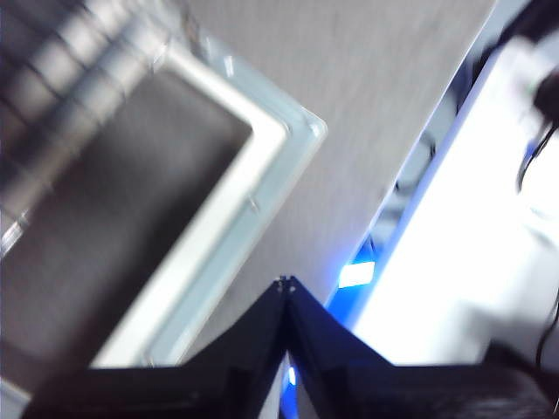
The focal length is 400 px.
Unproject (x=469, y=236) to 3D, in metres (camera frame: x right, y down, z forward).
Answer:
(0.181, 0.027, 0.393)

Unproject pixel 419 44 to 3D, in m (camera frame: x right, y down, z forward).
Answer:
(0.136, -0.168, 0.405)

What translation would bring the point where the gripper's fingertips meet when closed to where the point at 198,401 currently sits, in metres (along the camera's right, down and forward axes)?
(-0.012, -0.005, -0.071)

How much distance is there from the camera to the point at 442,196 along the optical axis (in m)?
0.392

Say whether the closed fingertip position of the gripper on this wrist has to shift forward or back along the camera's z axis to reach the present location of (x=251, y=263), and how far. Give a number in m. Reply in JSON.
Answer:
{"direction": "forward", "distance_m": 0.209}

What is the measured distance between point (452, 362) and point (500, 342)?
0.191 ft

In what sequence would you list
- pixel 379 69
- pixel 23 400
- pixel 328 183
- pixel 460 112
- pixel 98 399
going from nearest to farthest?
1. pixel 98 399
2. pixel 23 400
3. pixel 328 183
4. pixel 379 69
5. pixel 460 112

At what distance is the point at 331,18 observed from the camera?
381mm

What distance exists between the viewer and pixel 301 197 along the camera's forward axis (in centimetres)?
35.2

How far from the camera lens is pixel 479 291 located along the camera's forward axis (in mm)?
388

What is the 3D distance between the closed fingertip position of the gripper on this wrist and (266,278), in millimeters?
213

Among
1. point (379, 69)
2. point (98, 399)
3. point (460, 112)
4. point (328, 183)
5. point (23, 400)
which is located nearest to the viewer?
point (98, 399)

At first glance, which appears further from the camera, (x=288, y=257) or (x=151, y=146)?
(x=288, y=257)

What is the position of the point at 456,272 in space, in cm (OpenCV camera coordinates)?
(16.4, 6.0, 38.4)

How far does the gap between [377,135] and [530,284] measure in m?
0.219

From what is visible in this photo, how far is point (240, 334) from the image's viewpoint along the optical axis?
91 millimetres

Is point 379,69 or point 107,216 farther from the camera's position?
point 379,69

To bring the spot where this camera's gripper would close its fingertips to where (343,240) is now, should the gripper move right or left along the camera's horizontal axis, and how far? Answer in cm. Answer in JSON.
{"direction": "right", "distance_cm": 5.1}

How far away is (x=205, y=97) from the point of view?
332 mm

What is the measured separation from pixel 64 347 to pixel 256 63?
0.275m

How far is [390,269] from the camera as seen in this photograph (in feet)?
1.206

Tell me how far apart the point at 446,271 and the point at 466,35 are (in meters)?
0.250

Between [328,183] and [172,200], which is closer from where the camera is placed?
[172,200]

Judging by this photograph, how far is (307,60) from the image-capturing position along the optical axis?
0.370 metres

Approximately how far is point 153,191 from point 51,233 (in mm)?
77

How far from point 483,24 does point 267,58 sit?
0.812 ft

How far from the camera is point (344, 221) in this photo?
360 millimetres
